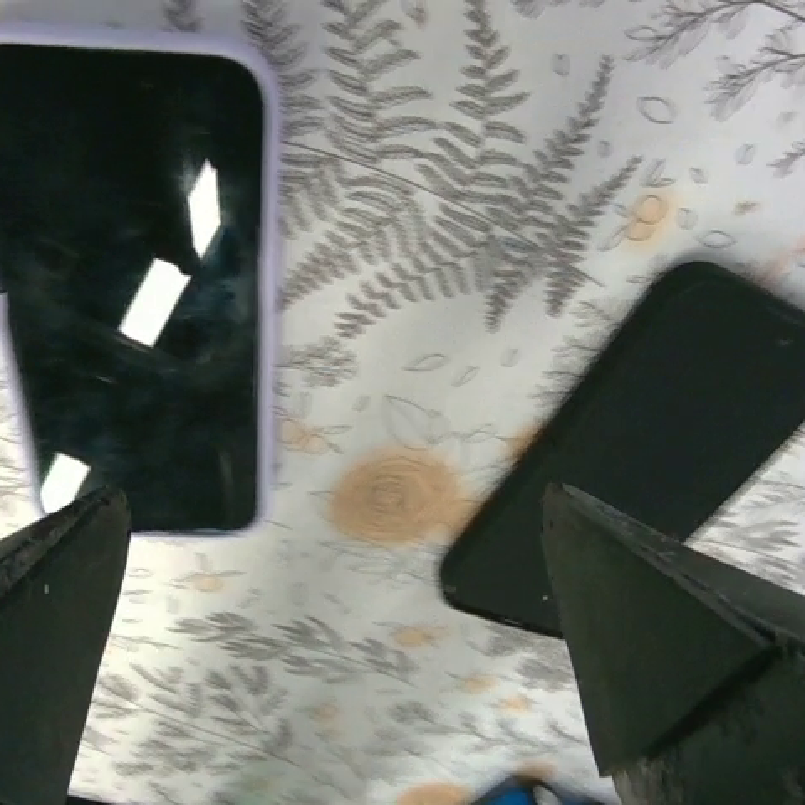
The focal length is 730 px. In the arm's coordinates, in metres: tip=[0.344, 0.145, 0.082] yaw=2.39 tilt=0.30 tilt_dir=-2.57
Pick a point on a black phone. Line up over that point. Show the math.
Black phone: at (718, 368)
Where the gripper would land: (315, 325)
Error right in the image ≈ 0.123 m
Error up in the image ≈ -0.015 m
Image right, in the arm's axes = (cos(yaw), sin(yaw)) = (cos(2.39), sin(2.39)) = (-0.731, 0.683)
Image up, in the arm's axes = (-sin(yaw), cos(yaw)) = (-0.683, -0.731)
Move = error right × image right + error up × image up = 0.123 × (-0.731, 0.683) + (-0.015) × (-0.683, -0.731) = (-0.080, 0.095) m
Target = tip + move = (0.344, 0.145) + (-0.080, 0.095) = (0.264, 0.240) m
Distance to move = √((-0.080)² + 0.095²) = 0.124 m
Lined up before moving (within 0.02 m)? 0.124 ≥ 0.02, so no
